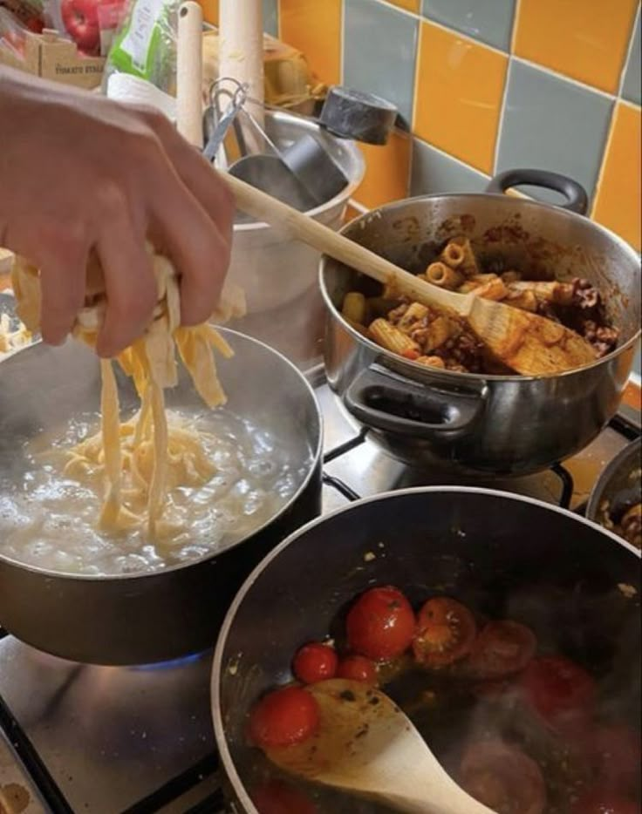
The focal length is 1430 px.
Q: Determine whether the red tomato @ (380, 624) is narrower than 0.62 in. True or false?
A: False.
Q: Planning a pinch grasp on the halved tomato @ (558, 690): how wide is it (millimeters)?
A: 35 mm.
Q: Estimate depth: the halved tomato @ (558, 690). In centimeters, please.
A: 80.4 cm.
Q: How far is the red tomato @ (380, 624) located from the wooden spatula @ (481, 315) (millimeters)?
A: 213 mm.
